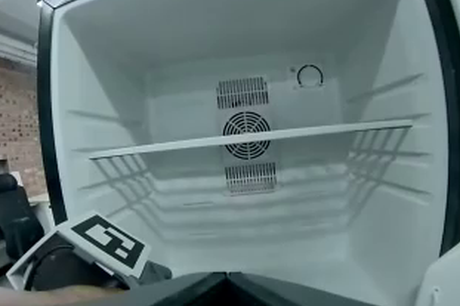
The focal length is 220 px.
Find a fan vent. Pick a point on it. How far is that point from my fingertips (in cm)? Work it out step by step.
Where the fingertips would meet: pixel (214, 266), depth ≈ 10.7 cm
Fan vent: pixel (246, 179), depth ≈ 38.5 cm
Ahead = object depth - fingertip depth = 38.5 - 10.7 = 27.8 cm
Right of the fingertips ≈ 3.9 cm
Down from the fingertips ≈ -2.3 cm
Distance = √(ahead² + right² + down²) = √(27.8² + 3.9² + (-2.3)²) = 28.2 cm
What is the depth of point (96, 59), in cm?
23.3
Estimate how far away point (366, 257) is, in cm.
30.8
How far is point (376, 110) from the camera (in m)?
0.261
